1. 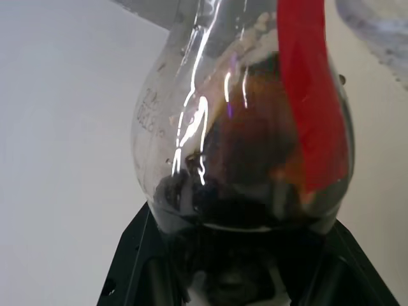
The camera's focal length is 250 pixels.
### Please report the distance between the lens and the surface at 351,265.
6.3 cm

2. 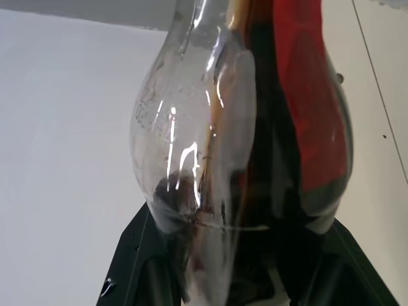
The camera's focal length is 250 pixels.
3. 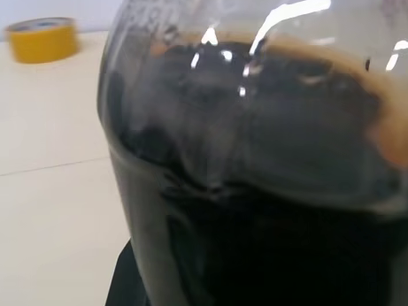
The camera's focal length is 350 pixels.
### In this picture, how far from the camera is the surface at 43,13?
55.7 cm

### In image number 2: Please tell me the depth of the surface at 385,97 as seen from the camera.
35.2 cm

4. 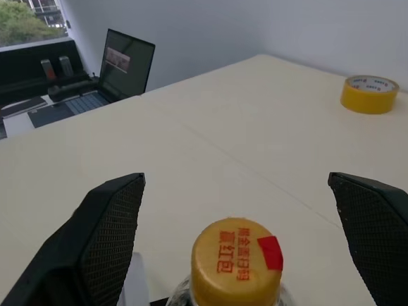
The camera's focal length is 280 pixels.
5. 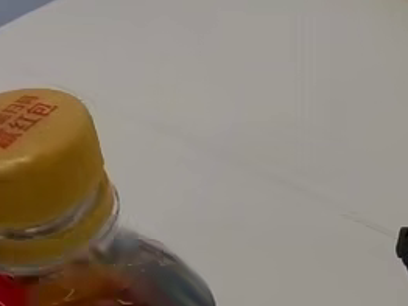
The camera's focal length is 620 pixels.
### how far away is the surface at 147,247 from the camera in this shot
12.6 cm

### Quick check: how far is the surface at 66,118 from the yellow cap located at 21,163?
1.4 cm

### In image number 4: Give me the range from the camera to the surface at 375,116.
47.4 cm

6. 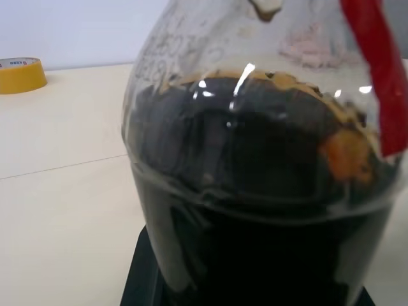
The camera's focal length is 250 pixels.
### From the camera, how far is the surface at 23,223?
16.9 cm

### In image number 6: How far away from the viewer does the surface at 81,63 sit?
56.6 cm

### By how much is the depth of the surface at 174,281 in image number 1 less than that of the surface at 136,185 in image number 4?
2.7 cm

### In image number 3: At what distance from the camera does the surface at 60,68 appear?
42.7 cm

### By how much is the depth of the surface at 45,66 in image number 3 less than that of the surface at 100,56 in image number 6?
13.7 cm

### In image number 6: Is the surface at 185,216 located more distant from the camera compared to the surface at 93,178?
no

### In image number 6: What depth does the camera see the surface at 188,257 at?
8.1 cm

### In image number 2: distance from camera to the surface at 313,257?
6.7 cm

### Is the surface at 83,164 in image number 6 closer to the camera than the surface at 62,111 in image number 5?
no

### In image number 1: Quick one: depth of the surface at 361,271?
6.4 cm

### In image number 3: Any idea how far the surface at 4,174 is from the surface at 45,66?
25.0 cm

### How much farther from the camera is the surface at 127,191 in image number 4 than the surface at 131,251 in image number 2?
2.1 cm

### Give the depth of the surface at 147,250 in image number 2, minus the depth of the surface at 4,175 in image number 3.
-17.1 cm

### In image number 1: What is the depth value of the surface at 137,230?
7.0 cm

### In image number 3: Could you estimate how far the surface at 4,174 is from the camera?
23.6 cm

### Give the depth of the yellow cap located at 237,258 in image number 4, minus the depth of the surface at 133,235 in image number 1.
2.1 cm

